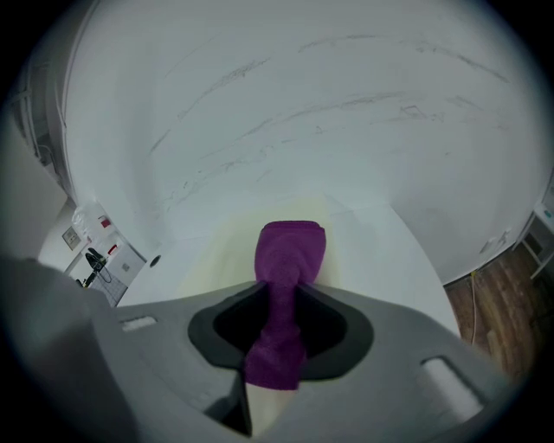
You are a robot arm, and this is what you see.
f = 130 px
Is the spot at (373, 179) located more distant from the camera compared to the purple cloth at pixel (292, 249)? True or false?
True.
Along the viewing direction, how far away is the spot at (299, 100)?
Roughly 16.2 centimetres.
Check which of the spot at (187, 259) and the spot at (378, 215) is farther from the camera.
the spot at (187, 259)
Taking 8 centimetres as the threshold, is the spot at (381, 125) beyond it from the camera? True or false?
True.
Depth of the spot at (380, 204) from the viewer?
It's 23.9 centimetres away.
